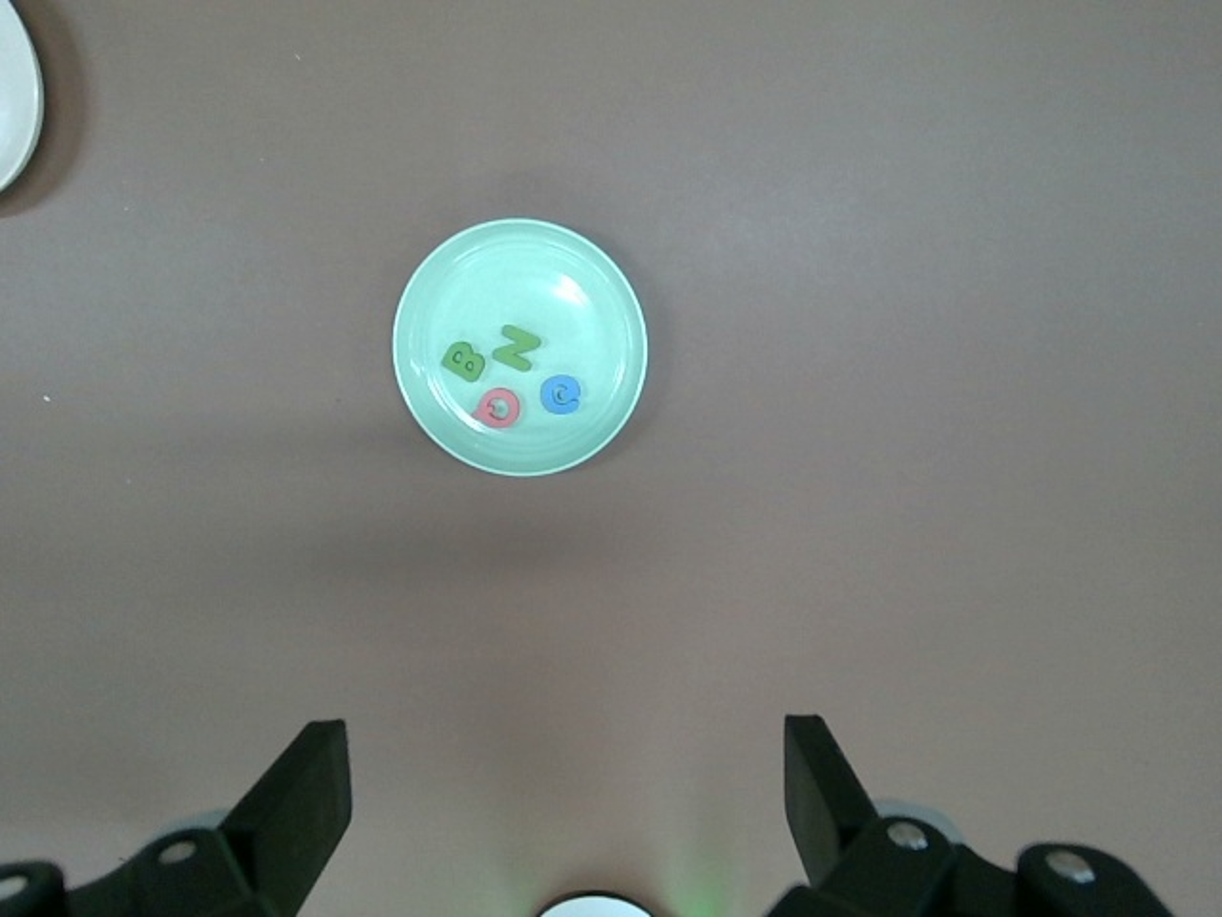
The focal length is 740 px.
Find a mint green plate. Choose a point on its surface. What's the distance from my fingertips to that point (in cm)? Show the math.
Where the fingertips would meet: pixel (566, 730), depth ~ 16.4 cm
Mint green plate: pixel (520, 325), depth ~ 59.0 cm
Forward = object depth - fingertip depth = 59.0 - 16.4 = 42.6 cm
Right of the fingertips ~ -6.5 cm
Down from the fingertips ~ -16.8 cm
Distance = sqrt(forward**2 + right**2 + down**2) = sqrt(42.6**2 + (-6.5)**2 + (-16.8)**2) = 46.3 cm
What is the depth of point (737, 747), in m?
0.663
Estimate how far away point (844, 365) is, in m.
0.591
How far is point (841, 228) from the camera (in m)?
0.570
